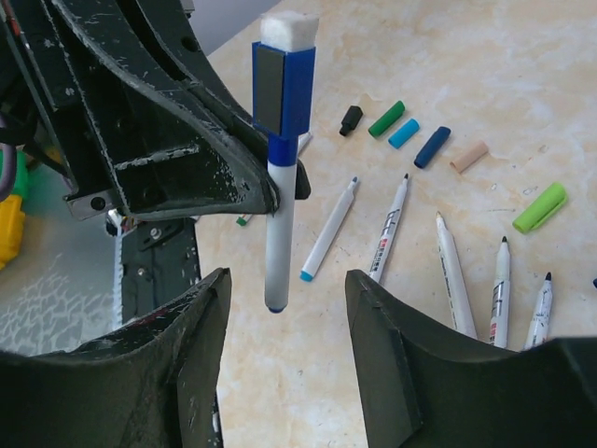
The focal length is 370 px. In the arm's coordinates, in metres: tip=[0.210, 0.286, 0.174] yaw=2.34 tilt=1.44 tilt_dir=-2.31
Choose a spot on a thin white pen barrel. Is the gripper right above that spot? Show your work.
Thin white pen barrel: pixel (278, 235)
Spot straight below the gripper: (289, 276)
Gap right in the image ≈ 0.011 m, after correcting for the viewing angle (in raw pixels, the point is left of the landing spot)
Gap up in the image ≈ 0.002 m
Image right, in the arm's axes = (cos(yaw), sin(yaw)) = (cos(2.34), sin(2.34)) = (-0.696, 0.718)
Image up, in the arm's axes = (-sin(yaw), cos(yaw)) = (-0.718, -0.696)
Move = gap right * image right + gap up * image up = 0.011 * (-0.696, 0.718) + 0.002 * (-0.718, -0.696) = (-0.009, 0.007) m
Goal = tip + move = (0.210, 0.286) + (-0.009, 0.007) = (0.201, 0.293) m
Distance to move = sqrt((-0.009)^2 + 0.007^2) = 0.011 m
Lined up (within 0.02 m)? 0.011 < 0.02, so yes
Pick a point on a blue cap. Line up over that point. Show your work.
Blue cap: pixel (440, 135)
Spot straight below the gripper: (289, 276)
Gap right in the image ≈ 0.077 m
Gap up in the image ≈ 0.179 m
Image right, in the arm's axes = (cos(yaw), sin(yaw)) = (cos(2.34), sin(2.34)) = (-0.696, 0.718)
Image up, in the arm's axes = (-sin(yaw), cos(yaw)) = (-0.718, -0.696)
Move = gap right * image right + gap up * image up = 0.077 * (-0.696, 0.718) + 0.179 * (-0.718, -0.696) = (-0.182, -0.069) m
Goal = tip + move = (0.210, 0.286) + (-0.182, -0.069) = (0.028, 0.217) m
Distance to move = sqrt((-0.182)^2 + (-0.069)^2) = 0.195 m
Lined up to begin with (within 0.02 m)? 0.195 >= 0.02, so no
